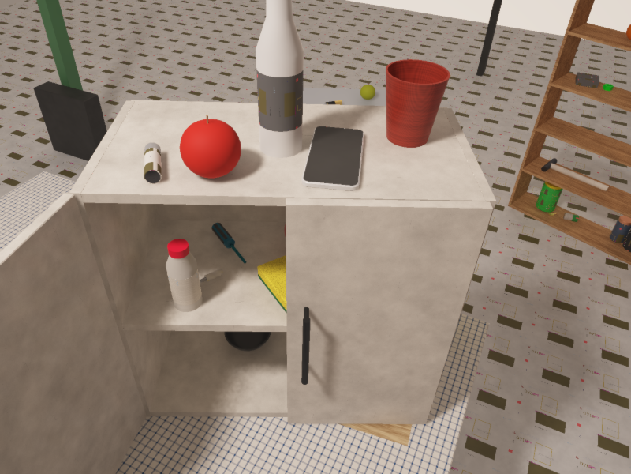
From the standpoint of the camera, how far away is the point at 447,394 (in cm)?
100.6

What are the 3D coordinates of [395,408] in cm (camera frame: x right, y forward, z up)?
(14.3, 91.7, -30.6)

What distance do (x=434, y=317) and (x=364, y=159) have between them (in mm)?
256

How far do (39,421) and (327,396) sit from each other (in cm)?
44.5

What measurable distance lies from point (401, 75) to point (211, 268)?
17.38 inches

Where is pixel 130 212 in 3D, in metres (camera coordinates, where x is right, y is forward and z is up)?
(-0.294, 0.817, 0.039)

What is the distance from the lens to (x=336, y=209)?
2.078ft

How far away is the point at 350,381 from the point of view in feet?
2.829

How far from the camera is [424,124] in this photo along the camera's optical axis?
2.352 ft

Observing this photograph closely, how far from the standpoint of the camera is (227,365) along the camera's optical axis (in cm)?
102.5

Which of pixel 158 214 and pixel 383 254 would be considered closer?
pixel 383 254

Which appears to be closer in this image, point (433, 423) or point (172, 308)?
point (172, 308)

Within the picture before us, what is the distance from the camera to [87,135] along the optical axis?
102.90 inches

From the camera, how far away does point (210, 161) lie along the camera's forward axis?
623mm

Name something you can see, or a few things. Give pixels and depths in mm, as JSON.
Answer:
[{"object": "cup", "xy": [412, 99], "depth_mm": 686}, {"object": "bottle", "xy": [183, 276], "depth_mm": 761}, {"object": "phone", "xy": [334, 159], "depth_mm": 696}, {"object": "screwdriver", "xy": [225, 238], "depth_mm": 919}]

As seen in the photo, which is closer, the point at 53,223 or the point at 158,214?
the point at 53,223

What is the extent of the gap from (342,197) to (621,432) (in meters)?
1.501

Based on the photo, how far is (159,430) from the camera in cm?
92.9
